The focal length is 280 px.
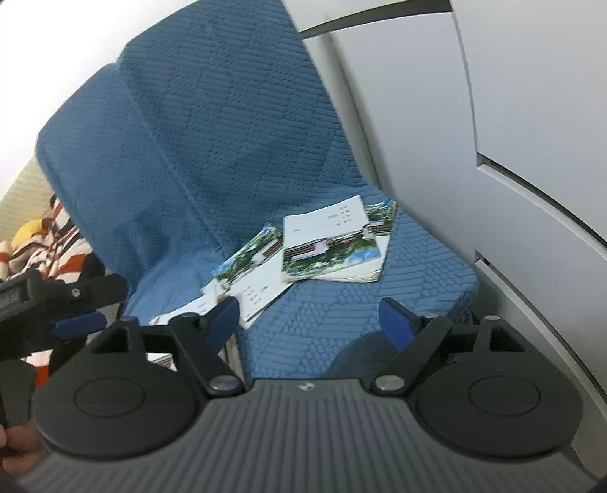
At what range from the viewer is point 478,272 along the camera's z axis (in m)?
0.497

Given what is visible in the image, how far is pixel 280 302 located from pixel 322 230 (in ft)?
0.538

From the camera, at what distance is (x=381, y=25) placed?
34.2 cm

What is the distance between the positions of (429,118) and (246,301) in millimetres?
438

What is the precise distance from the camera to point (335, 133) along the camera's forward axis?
0.556 m

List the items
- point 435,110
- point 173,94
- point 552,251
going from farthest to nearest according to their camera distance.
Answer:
point 173,94
point 435,110
point 552,251

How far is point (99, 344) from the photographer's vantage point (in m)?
0.064

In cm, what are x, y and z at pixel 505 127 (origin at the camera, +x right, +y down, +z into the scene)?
(24.4, -13.6, 27.3)

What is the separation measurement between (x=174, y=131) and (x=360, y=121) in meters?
0.425

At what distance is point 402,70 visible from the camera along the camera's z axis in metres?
0.386

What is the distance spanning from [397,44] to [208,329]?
0.449 metres

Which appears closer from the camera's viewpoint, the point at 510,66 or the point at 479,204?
the point at 510,66

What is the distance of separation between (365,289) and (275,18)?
0.510 m

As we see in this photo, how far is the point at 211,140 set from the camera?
0.501 metres

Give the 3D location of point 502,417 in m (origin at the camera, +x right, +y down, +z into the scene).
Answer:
(0.039, 0.036, 0.038)

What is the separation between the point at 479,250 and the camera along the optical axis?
1.517ft

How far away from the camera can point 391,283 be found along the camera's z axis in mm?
399

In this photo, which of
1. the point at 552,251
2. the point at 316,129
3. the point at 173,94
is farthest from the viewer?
the point at 316,129

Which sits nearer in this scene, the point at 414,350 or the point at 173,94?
the point at 414,350

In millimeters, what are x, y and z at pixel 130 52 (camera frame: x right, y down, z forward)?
(-337, -347, 368)

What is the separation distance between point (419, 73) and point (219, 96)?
0.353m

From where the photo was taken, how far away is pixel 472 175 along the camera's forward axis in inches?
15.31

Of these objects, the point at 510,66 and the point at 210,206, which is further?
the point at 210,206
